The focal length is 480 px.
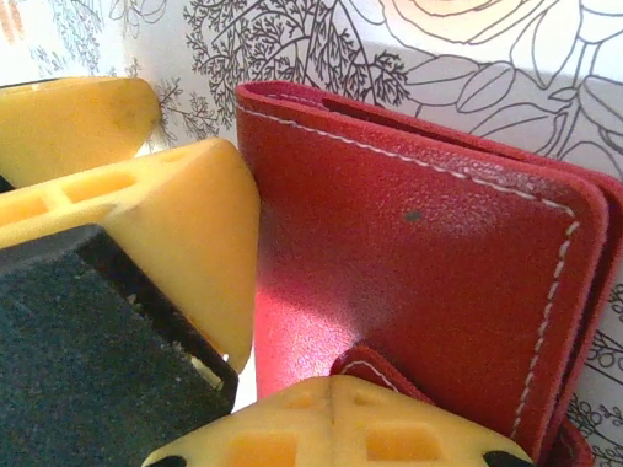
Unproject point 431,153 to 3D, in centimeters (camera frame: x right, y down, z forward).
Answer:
(1.6, -1.1, 6.5)

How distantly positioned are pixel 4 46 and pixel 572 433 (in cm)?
41.6

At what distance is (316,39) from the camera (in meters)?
0.094

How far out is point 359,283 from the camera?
84mm

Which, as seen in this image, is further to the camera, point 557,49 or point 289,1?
point 289,1

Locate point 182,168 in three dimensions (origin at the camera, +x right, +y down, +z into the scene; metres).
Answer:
(-0.020, -0.010, 0.077)

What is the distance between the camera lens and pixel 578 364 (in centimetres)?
6.7

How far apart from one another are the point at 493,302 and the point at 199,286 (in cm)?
4.1

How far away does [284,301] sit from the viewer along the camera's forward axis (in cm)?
10.3

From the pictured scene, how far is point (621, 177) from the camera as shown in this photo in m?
0.059

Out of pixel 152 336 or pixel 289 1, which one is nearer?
pixel 152 336

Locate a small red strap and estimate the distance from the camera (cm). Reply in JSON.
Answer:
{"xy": [364, 365], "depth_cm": 8.6}

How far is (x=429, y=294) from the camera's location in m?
0.073

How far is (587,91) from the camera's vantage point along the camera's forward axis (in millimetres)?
59

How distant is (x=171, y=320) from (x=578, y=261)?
52 mm

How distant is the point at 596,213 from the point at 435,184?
0.80 inches

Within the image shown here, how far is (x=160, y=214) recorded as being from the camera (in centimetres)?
6.6
